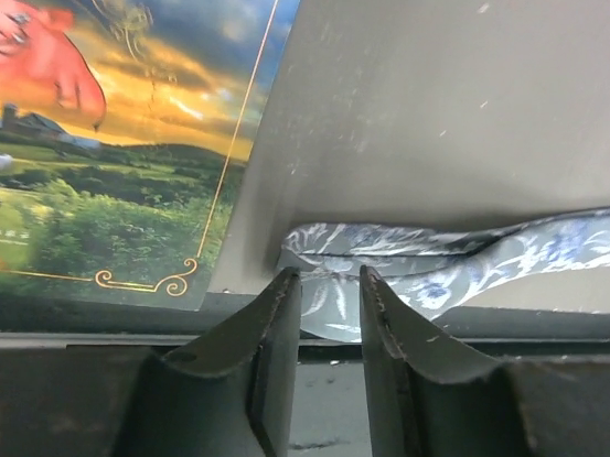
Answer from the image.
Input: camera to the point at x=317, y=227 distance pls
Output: 7 inches.
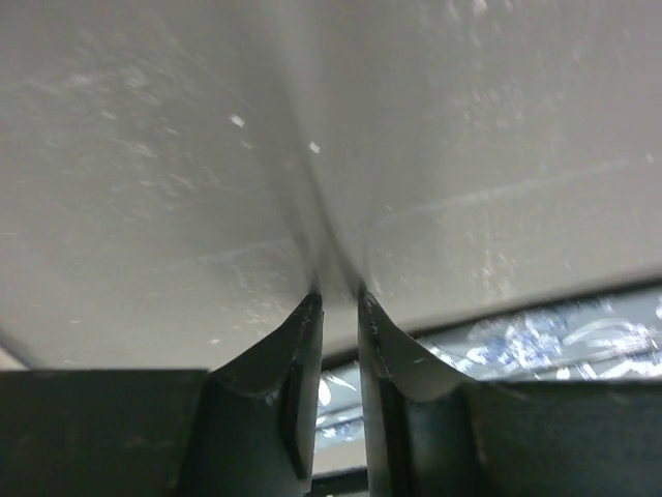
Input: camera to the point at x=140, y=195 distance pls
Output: 5 inches.
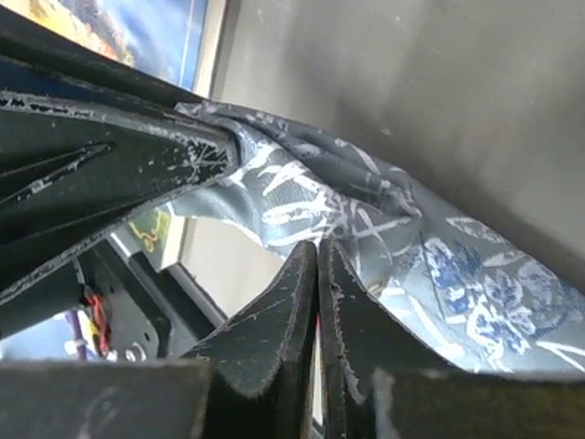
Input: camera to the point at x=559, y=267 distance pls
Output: 6 inches.
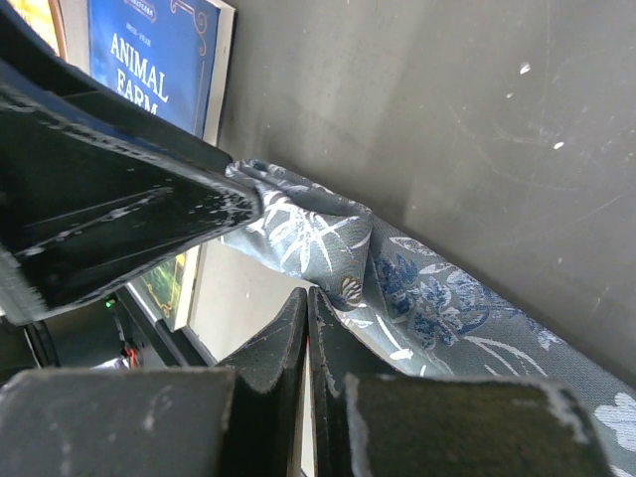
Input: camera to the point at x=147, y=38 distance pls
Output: 8 inches.
